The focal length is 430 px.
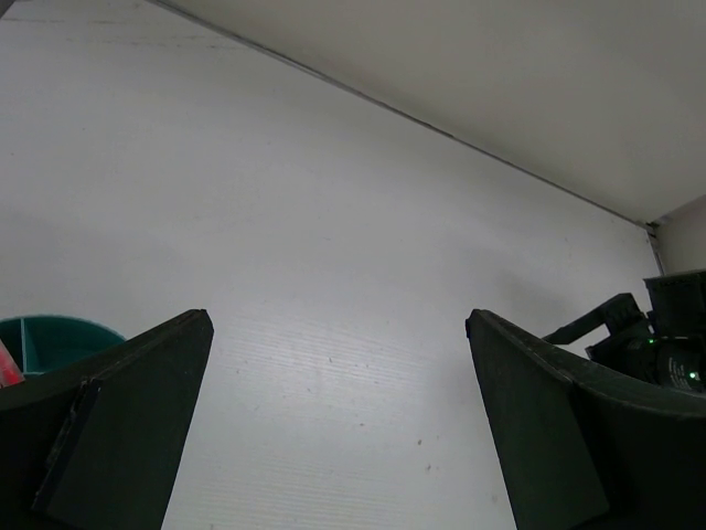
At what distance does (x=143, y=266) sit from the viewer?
41.4 centimetres

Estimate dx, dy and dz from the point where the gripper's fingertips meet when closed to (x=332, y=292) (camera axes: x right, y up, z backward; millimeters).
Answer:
(-21, -7, -346)

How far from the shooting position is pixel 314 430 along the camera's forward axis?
0.421 metres

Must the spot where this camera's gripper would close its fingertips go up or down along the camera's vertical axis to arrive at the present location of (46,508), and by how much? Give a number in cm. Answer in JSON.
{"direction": "down", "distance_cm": 2.4}

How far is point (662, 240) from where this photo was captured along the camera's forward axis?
937 millimetres

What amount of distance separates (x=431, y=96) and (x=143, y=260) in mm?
499

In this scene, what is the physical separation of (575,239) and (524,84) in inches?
11.22

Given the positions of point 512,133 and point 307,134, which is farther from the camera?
point 512,133

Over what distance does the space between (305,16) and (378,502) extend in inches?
23.89

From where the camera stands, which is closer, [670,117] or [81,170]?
[81,170]

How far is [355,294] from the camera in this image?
508 millimetres

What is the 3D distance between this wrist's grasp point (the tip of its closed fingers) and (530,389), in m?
0.069

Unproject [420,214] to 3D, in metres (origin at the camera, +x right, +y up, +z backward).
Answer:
(0.092, 0.080, -0.613)

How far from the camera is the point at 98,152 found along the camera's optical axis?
44.2 centimetres

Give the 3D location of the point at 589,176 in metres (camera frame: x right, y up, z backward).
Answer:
(0.441, 0.179, -0.808)

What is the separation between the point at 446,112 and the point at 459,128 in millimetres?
43

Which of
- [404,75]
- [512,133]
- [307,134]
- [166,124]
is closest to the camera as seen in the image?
[166,124]

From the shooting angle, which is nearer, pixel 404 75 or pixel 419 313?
pixel 419 313

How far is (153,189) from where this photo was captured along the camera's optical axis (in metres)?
0.452

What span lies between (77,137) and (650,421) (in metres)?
0.526

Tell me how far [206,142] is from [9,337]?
0.305 m

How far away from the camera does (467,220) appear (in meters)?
0.653

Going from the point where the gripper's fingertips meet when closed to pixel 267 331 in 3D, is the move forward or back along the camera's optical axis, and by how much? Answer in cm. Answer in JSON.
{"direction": "forward", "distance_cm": 29.3}

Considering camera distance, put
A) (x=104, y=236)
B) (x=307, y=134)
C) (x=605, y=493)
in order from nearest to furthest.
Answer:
1. (x=605, y=493)
2. (x=104, y=236)
3. (x=307, y=134)

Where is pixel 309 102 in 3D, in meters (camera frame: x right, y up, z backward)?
(-0.066, 0.240, -0.611)

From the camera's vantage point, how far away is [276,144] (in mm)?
552

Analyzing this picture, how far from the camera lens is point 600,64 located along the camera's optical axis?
0.614 m
